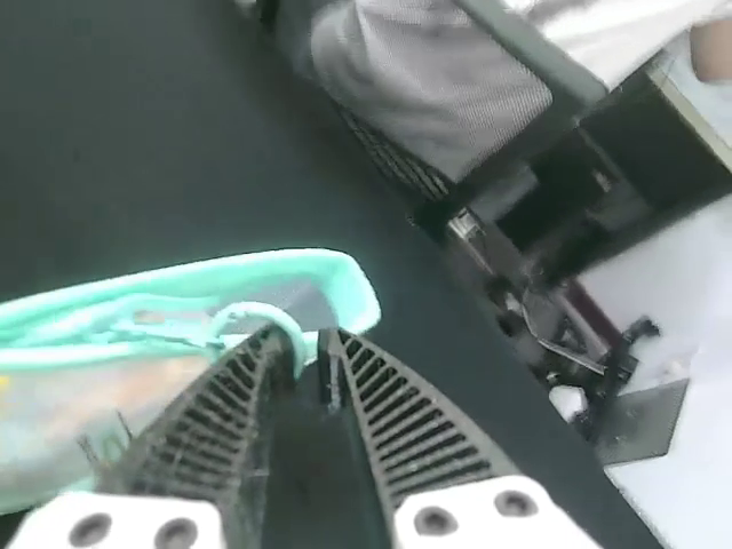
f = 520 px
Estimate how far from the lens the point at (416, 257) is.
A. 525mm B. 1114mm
A
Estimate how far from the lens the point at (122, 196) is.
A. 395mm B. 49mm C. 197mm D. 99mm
A
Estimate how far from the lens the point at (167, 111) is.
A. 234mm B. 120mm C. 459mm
C
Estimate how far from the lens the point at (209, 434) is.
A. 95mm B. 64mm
A
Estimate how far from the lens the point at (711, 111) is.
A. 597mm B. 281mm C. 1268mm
C
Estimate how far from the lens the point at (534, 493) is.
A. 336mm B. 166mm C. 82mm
C
